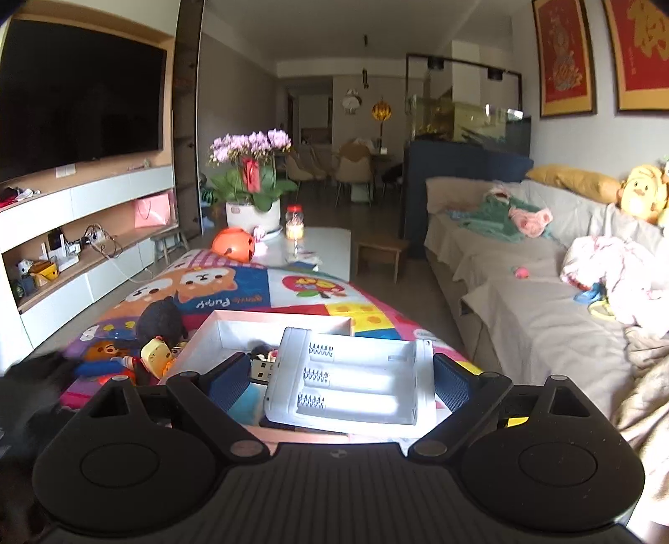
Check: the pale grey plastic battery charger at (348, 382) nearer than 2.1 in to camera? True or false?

False

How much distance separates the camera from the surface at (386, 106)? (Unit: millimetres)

Around 5057 mm

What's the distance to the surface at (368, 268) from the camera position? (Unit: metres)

Around 2.112 m

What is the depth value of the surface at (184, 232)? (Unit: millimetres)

Around 2535 mm

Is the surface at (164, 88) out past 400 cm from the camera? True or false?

False

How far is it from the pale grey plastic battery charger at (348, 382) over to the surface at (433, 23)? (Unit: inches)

Around 172.8 in

